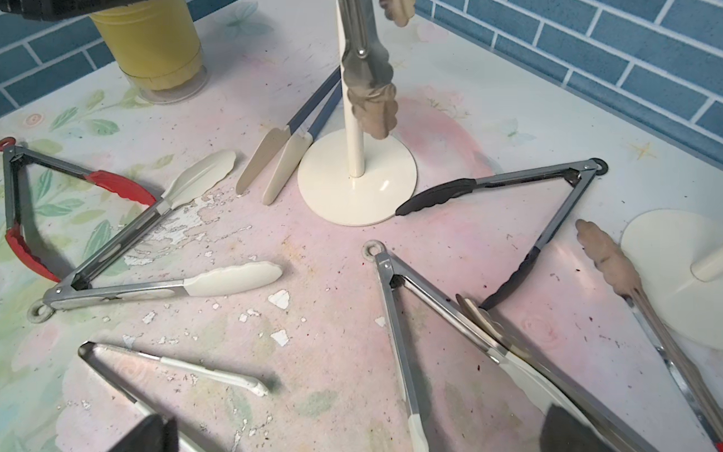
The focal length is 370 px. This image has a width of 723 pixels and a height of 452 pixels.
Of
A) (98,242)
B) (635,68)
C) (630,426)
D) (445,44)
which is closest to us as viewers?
(630,426)

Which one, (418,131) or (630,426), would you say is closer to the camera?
(630,426)

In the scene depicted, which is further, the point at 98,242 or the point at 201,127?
the point at 201,127

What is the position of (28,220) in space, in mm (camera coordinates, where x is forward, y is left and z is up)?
(420, 389, 6)

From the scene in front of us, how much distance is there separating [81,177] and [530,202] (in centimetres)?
53.1

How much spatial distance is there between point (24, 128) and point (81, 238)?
22.9 cm

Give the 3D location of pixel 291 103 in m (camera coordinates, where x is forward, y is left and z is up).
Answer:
(0.523, 0.100, 0.162)

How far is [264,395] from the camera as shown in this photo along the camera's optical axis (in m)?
0.33

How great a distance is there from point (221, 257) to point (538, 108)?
1.449ft

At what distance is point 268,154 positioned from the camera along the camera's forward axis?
462 mm

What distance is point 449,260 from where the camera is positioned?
0.40 meters

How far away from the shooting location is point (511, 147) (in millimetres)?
478

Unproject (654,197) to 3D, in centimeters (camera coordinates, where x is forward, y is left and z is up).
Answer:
(43.8, -32.9, 3.1)

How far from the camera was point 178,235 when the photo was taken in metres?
0.41

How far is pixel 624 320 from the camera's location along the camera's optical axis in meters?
0.37

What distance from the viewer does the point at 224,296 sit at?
0.37 m

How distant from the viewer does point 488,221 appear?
1.384 feet

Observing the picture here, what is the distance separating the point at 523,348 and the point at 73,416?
0.39 meters

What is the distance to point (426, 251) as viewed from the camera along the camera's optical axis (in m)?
0.40

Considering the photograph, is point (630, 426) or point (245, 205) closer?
point (630, 426)

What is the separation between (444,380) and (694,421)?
0.657ft

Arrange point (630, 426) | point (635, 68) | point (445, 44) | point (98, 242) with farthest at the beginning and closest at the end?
point (445, 44)
point (635, 68)
point (98, 242)
point (630, 426)

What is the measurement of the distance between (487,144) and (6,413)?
55.4cm
